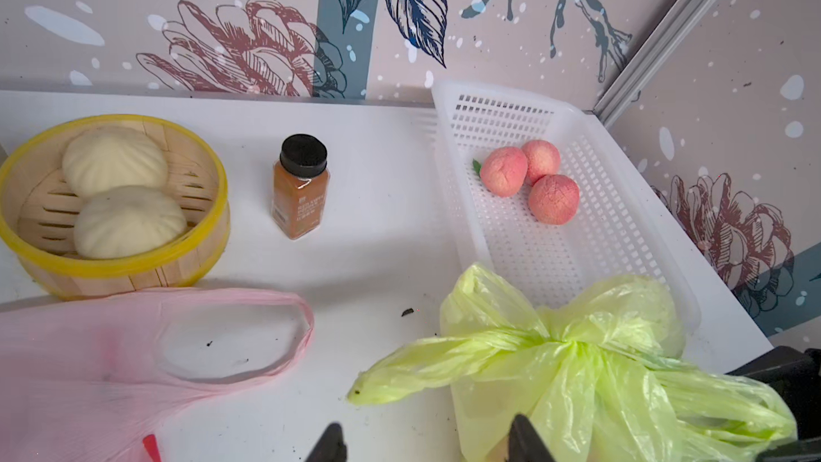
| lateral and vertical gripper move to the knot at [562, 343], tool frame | 2.9 inches to the right and 2.2 inches down. |
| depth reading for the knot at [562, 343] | 7.9 inches. |
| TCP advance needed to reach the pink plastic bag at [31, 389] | 4.9 inches. |
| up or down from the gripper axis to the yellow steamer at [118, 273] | Down. |
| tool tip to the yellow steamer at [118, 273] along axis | 7.1 inches. |
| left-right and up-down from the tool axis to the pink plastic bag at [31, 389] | 10.8 inches to the left and 5.1 inches down. |
